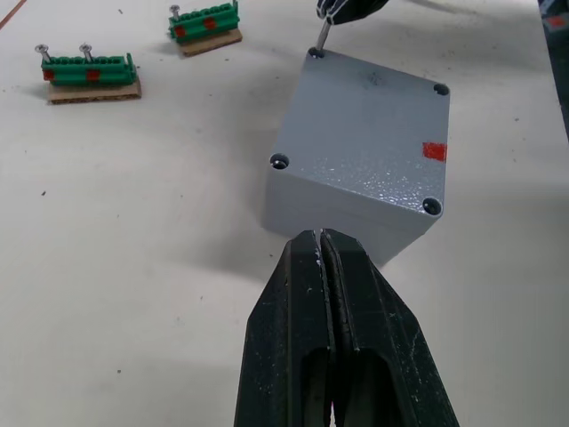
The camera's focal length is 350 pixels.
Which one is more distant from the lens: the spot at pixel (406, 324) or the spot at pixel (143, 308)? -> The spot at pixel (143, 308).
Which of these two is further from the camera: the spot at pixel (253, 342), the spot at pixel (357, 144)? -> The spot at pixel (357, 144).
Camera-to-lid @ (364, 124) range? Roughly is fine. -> 6 inches.
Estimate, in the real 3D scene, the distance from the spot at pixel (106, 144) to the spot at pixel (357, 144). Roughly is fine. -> 5 inches.
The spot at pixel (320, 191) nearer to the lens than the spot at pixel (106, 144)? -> Yes.
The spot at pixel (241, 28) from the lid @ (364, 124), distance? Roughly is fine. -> 6 inches.
